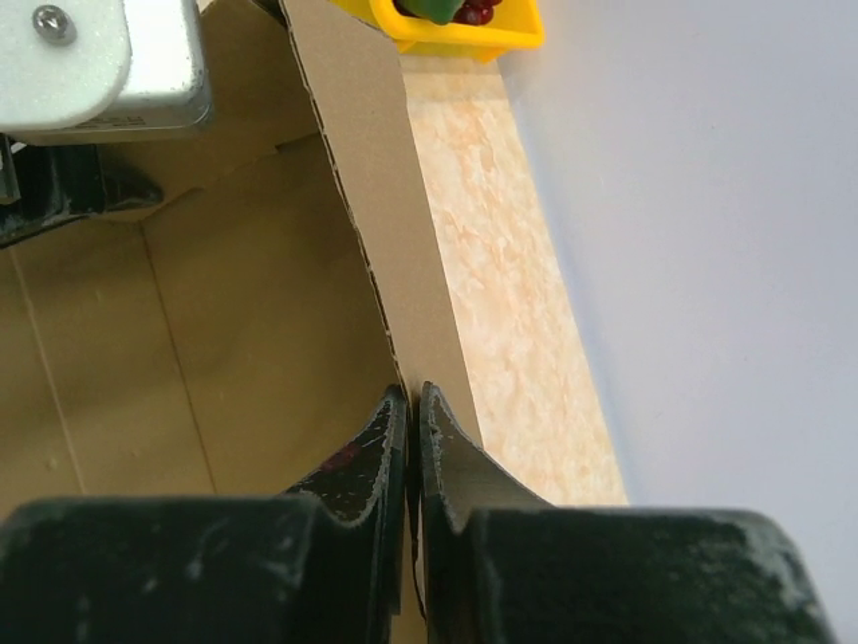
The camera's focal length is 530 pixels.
> Give the distance from the end effector fingertips to the cardboard at (x=197, y=345). Use a full sentence.
The Euclidean distance from the gripper fingertips to the cardboard at (x=197, y=345) is 16.4cm.
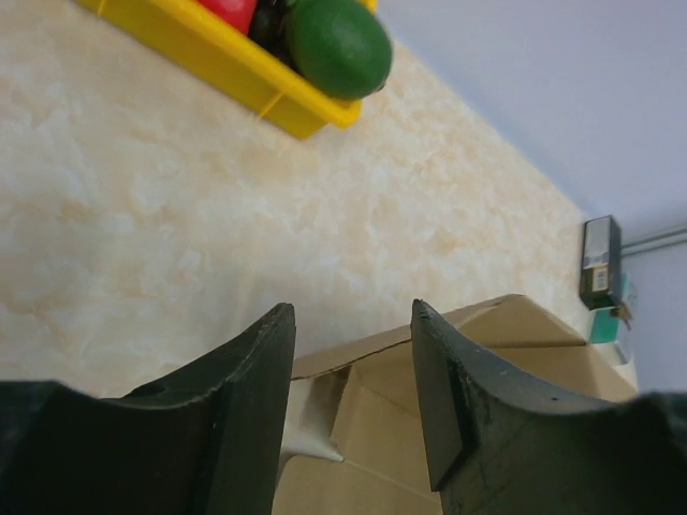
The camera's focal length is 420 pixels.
> Give the distance from the end effector fingertips to the yellow fruit tray at (x=177, y=27). Use a full sentence.
The Euclidean distance from the gripper fingertips to the yellow fruit tray at (x=177, y=27) is 24.6cm.
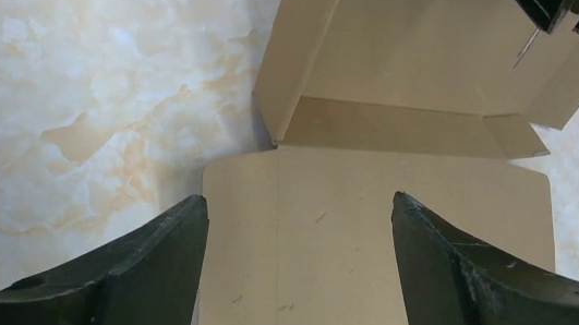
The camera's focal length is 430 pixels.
> Give the distance from the end effector fingertips to the cardboard at (x=390, y=88). Use a full sentence.
The Euclidean distance from the gripper fingertips to the cardboard at (x=390, y=88) is 25.5cm.
